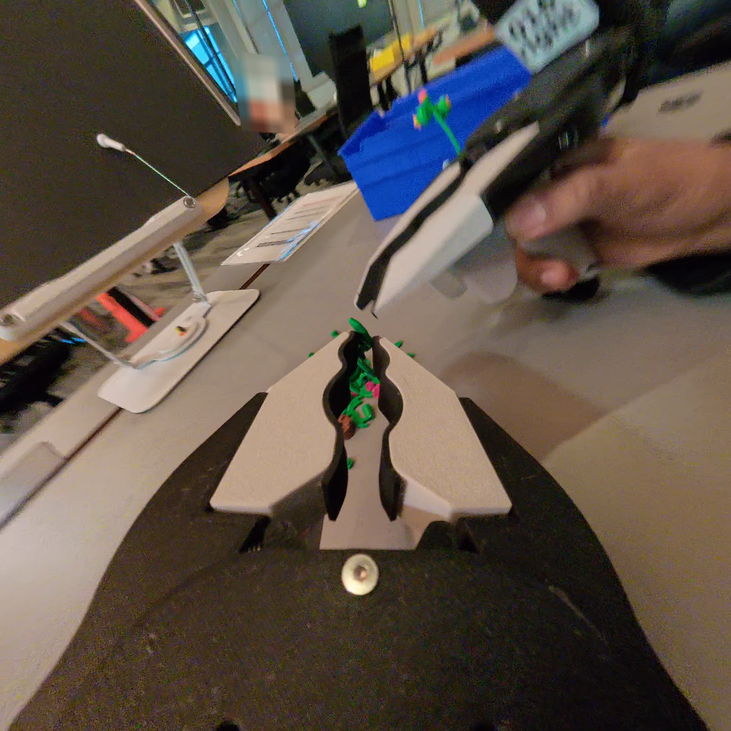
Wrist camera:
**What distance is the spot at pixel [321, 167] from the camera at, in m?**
2.11 m.

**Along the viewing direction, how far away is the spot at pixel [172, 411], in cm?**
That's 33 cm.

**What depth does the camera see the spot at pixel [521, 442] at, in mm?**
That's 175 mm.

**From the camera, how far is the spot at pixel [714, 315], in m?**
Roughly 0.18 m from the viewpoint.

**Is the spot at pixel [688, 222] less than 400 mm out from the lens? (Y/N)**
Y

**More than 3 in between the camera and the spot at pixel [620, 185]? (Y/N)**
Y

